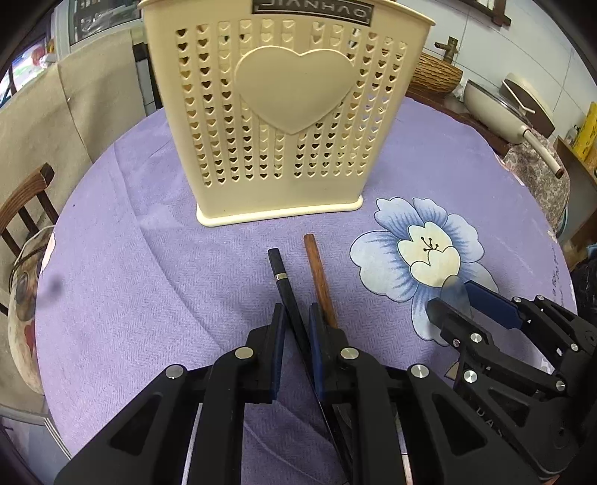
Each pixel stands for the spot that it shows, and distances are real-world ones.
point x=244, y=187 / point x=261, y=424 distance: 5.5 inches.
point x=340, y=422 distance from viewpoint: 3.7 inches.
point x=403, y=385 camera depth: 2.5 inches.
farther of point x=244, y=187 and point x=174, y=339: Point x=244, y=187.
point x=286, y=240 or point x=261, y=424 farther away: Point x=286, y=240.
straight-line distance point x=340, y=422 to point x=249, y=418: 1.9 inches.
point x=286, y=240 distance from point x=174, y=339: 3.9 inches.
